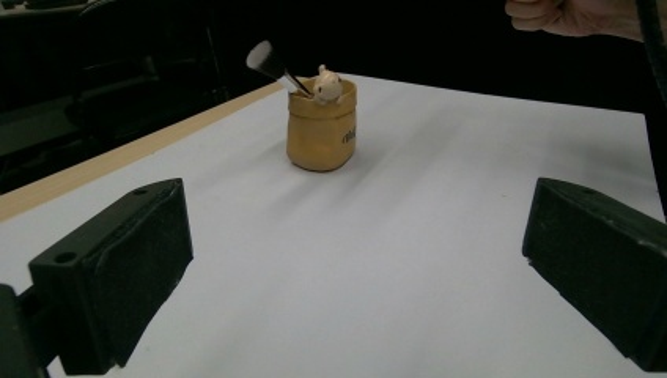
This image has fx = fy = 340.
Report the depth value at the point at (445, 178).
351 millimetres
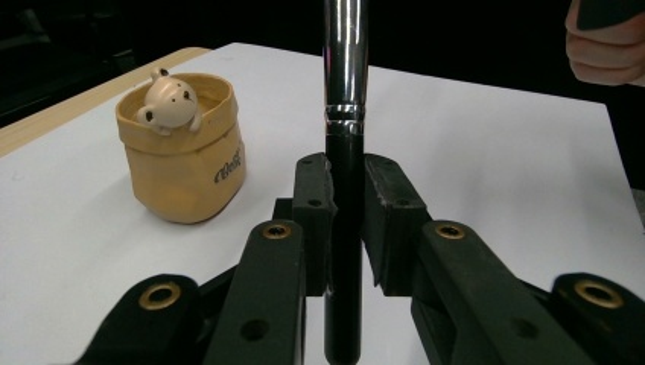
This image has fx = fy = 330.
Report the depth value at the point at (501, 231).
235 millimetres
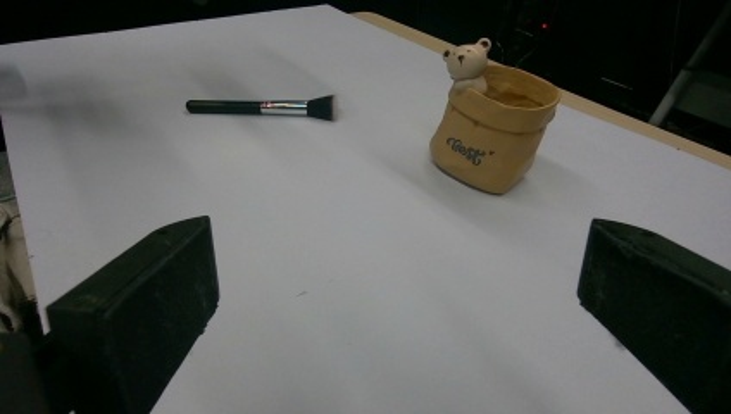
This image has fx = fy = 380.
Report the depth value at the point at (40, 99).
374 millimetres
